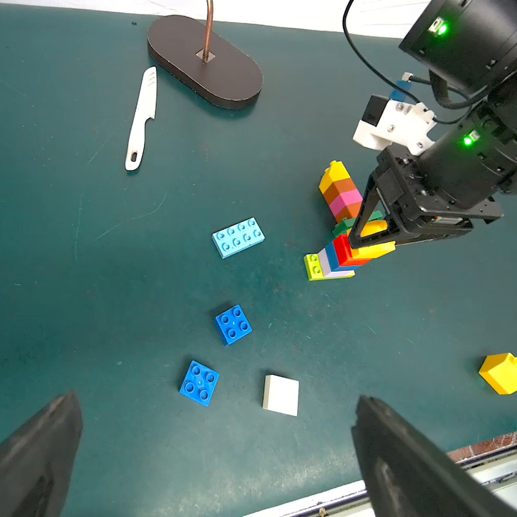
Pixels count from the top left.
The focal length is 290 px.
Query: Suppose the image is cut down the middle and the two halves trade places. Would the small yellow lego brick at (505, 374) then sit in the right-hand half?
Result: no
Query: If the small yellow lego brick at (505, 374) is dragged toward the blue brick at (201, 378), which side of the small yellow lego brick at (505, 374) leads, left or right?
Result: left
